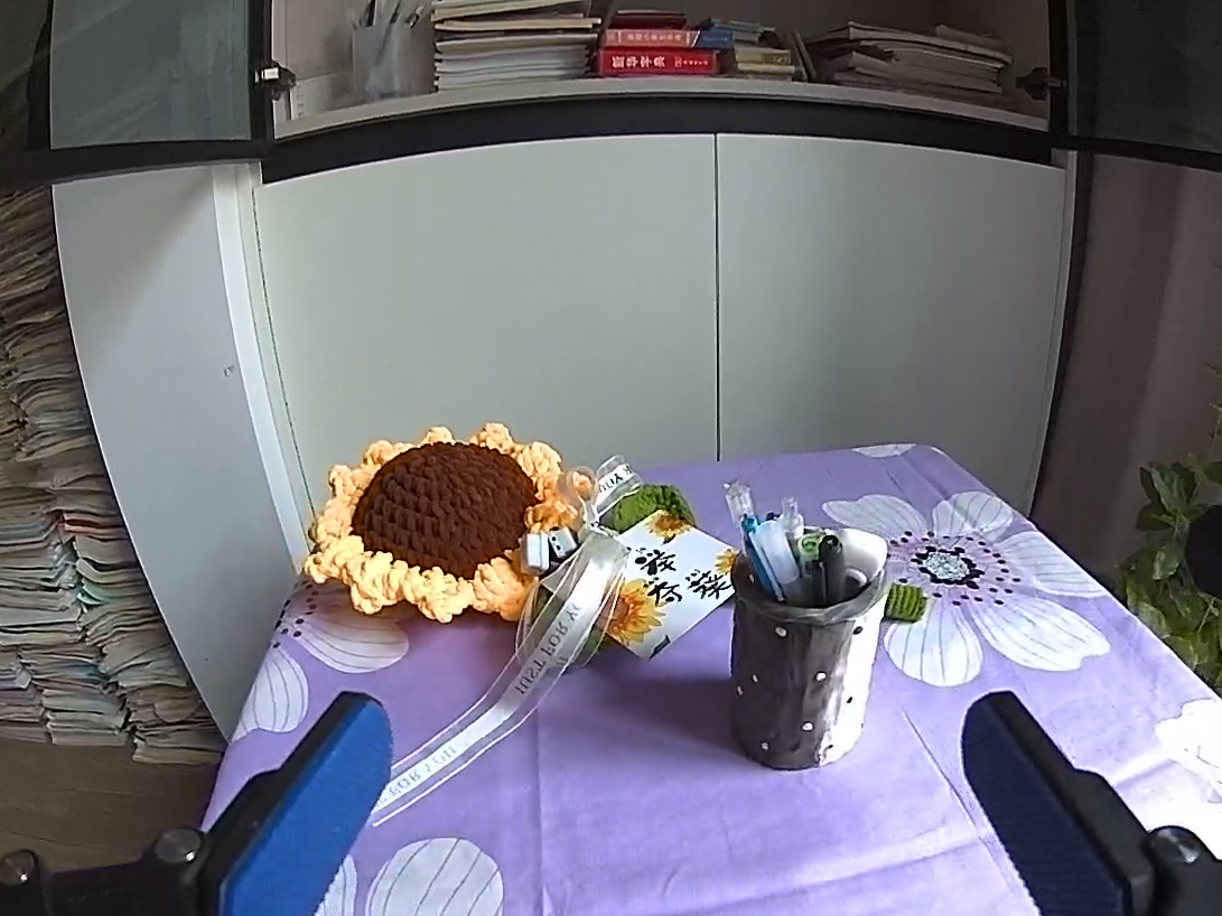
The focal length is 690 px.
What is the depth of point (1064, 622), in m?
0.410
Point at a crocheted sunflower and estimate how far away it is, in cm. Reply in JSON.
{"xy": [423, 525], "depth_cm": 41.4}
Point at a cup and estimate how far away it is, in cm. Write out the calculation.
Location: (803, 667)
Edge pixels: (731, 650), (876, 650)
Size in pixels = 876 - 731 = 145 px
Actual size: about 6.6 cm
Depth = focal length * actual size / size in pixels = 690 * 6.6 / 145 = 31.4 cm
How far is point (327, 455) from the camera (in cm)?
74.6
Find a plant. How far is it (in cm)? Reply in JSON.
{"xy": [1164, 597], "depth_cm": 58.3}
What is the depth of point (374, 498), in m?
0.432
